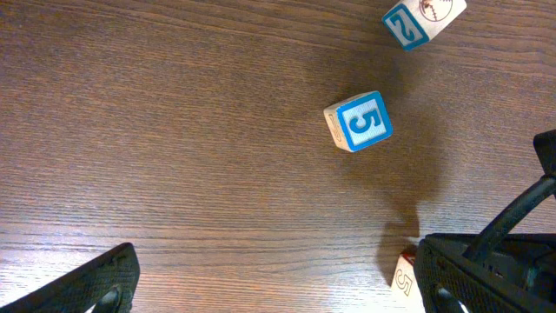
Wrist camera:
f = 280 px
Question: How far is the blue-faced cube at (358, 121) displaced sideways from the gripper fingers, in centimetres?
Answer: Right: 5.0 cm.

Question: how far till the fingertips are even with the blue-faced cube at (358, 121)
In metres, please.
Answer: 0.096 m.

